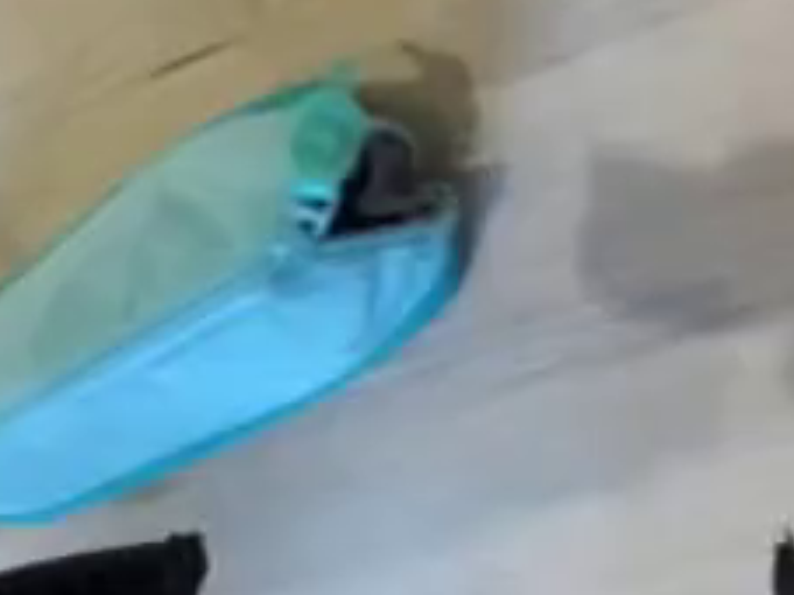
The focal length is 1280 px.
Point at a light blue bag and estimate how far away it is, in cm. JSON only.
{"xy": [260, 264], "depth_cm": 33.0}
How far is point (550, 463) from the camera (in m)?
0.417
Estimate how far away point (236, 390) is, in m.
0.380
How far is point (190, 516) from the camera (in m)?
0.473
